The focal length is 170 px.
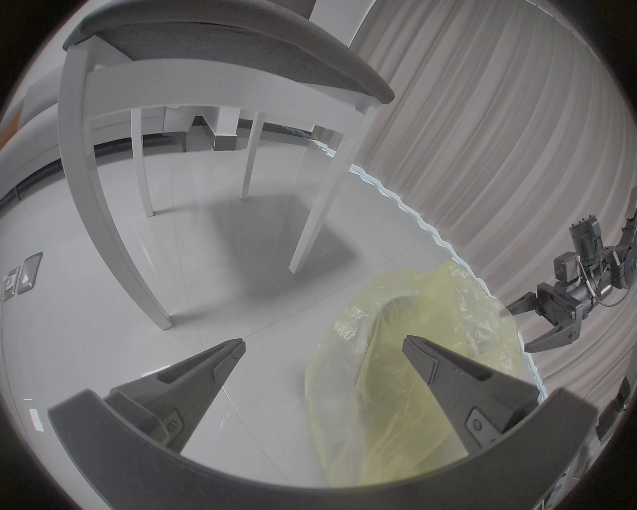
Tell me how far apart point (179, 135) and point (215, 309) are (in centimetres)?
94.5

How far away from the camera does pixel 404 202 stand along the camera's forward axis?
130.7 cm

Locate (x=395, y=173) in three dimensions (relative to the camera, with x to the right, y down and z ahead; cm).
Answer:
(64.4, -69.5, 128.7)

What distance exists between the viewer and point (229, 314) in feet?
1.079

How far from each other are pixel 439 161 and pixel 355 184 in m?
0.676

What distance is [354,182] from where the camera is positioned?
1249mm

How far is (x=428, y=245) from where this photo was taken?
100.0 centimetres

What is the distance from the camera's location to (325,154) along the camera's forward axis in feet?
5.228

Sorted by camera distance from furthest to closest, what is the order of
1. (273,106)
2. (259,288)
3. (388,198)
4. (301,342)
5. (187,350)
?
(388,198), (259,288), (301,342), (187,350), (273,106)

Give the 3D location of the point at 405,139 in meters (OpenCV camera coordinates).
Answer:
(0.719, -0.979, 1.174)

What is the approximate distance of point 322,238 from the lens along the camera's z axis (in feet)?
2.036

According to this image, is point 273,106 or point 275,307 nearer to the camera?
point 273,106

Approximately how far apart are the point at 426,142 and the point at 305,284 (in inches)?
56.14

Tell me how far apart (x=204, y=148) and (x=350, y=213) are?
941mm

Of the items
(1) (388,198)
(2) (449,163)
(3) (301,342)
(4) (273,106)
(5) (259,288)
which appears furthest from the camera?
(1) (388,198)

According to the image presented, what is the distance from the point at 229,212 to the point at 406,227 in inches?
39.55

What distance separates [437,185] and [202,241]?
1482 millimetres

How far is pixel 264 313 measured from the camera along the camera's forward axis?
1.184 feet

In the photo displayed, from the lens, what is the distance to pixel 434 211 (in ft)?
3.768

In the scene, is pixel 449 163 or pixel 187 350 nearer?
pixel 187 350

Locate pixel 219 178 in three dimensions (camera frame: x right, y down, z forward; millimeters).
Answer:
(-433, -335, 640)

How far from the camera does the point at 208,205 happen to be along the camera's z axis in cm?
51.3

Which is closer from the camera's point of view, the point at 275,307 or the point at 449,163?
the point at 275,307
